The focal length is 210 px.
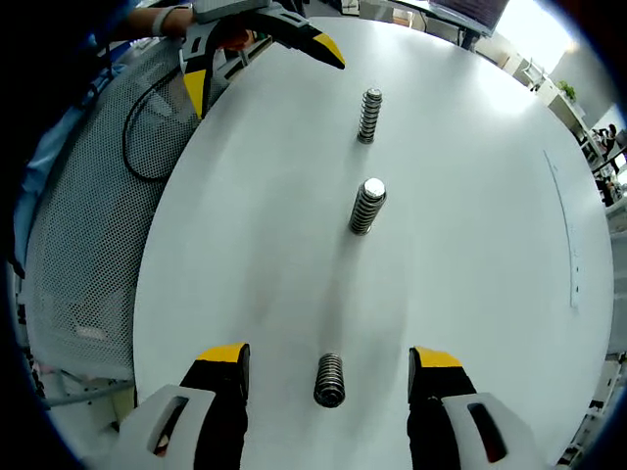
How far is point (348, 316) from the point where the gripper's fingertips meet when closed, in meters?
0.027

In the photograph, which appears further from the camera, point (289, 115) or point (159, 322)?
point (289, 115)

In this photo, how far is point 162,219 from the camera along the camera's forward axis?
0.168 m

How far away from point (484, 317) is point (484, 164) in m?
0.171

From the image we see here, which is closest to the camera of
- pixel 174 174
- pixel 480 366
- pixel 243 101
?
pixel 480 366

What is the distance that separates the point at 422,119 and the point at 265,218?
206mm

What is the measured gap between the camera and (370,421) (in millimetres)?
123

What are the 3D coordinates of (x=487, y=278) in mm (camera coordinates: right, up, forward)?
(150, -26, 146)

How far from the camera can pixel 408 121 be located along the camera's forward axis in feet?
0.606

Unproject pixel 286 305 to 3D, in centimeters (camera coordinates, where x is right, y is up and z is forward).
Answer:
(-2.7, -4.1, 14.7)

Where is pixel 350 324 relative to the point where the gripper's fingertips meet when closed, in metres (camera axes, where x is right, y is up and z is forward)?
(0.015, 0.008, 0.018)

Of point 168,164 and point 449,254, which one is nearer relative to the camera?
point 449,254

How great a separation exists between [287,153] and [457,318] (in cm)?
20.9

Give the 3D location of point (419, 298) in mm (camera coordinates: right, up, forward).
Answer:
(74, -37, 145)

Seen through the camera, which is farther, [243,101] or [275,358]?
[243,101]

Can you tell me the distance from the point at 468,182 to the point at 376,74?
0.198 metres

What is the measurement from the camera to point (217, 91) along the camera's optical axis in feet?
0.726

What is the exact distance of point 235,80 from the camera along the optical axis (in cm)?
21.7

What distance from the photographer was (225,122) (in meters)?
0.193

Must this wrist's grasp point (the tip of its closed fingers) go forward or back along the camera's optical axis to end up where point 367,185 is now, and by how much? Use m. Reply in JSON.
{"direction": "back", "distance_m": 0.023}

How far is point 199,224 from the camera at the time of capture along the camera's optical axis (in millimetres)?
164

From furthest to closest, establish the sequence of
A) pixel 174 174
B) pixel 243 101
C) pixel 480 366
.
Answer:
pixel 243 101 → pixel 174 174 → pixel 480 366

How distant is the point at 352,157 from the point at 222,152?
0.132 m

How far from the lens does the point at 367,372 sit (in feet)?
0.440

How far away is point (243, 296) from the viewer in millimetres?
149

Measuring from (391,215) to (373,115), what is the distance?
0.284 ft

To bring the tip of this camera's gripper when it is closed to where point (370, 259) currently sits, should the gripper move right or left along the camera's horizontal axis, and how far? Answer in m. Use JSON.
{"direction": "right", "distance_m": 0.032}
